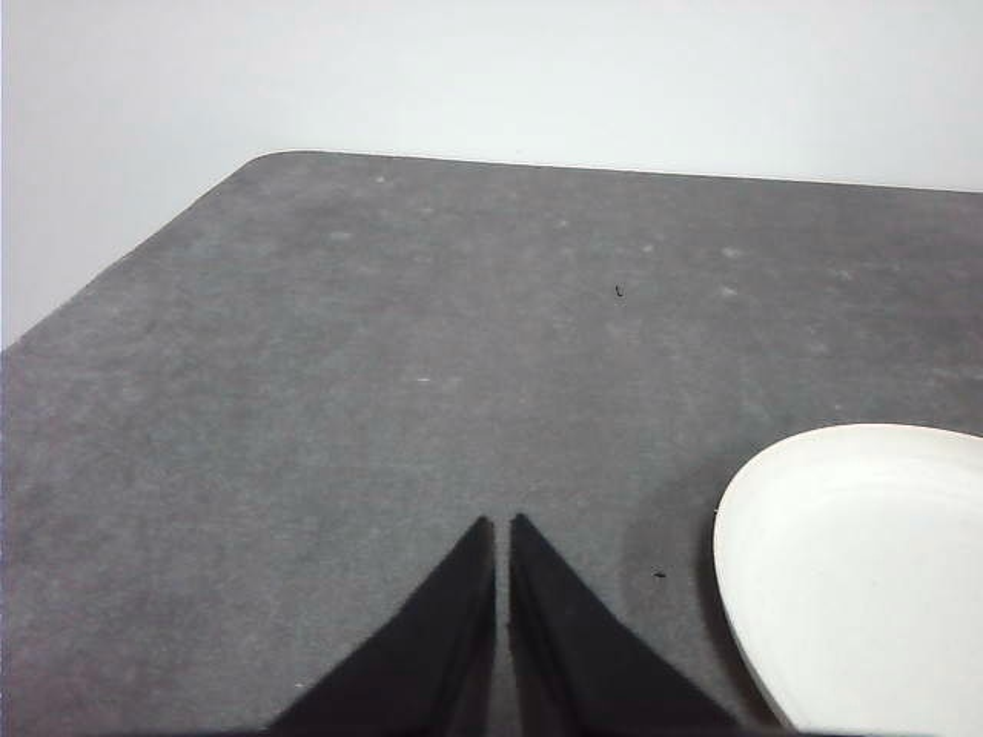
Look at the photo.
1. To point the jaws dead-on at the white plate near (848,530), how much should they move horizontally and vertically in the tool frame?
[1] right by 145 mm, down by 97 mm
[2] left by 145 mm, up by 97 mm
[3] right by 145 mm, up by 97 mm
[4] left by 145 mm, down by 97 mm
1
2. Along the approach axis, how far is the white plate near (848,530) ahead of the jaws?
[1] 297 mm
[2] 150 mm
2
